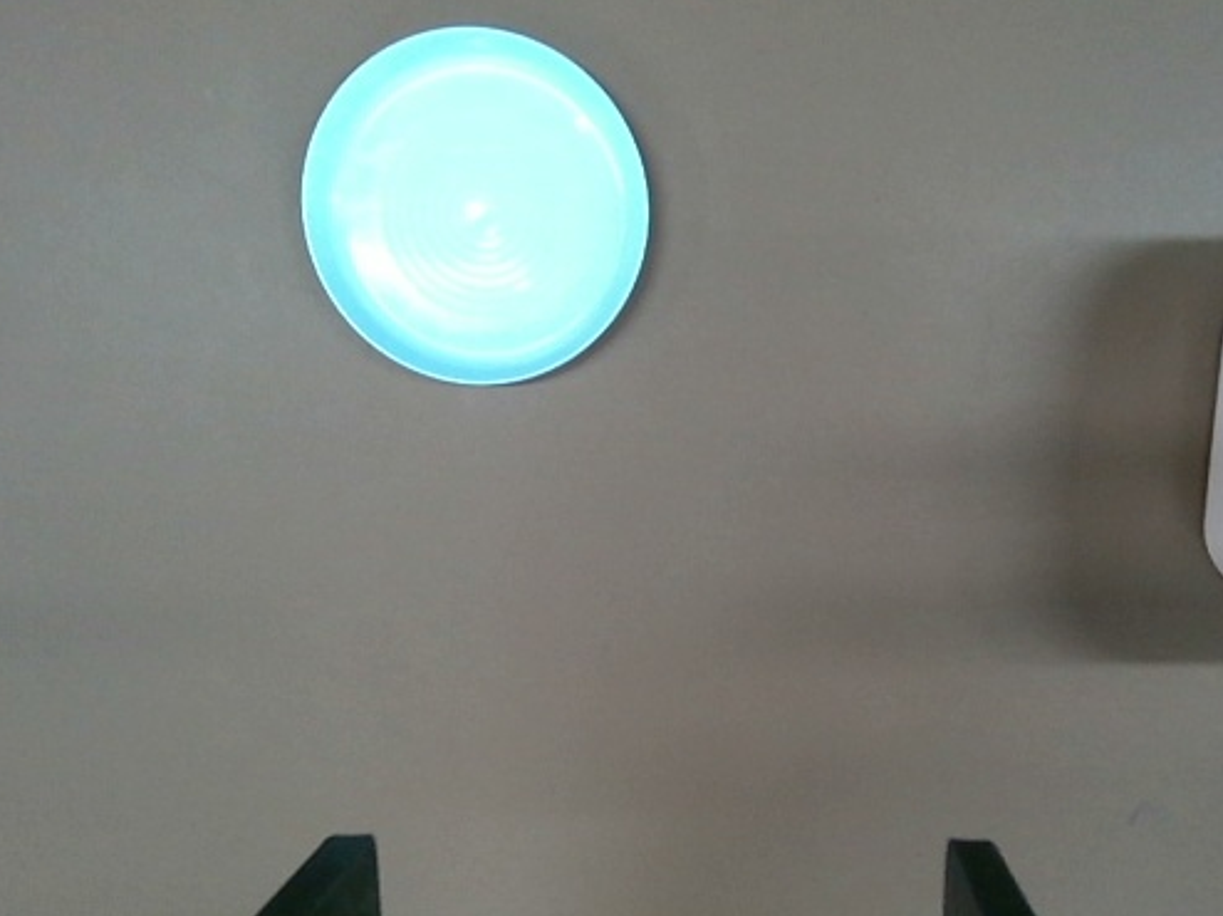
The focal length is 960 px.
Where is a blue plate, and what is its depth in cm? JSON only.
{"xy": [474, 186], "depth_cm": 52.2}
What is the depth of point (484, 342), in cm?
53.6
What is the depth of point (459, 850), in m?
0.602
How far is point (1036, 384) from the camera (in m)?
0.566
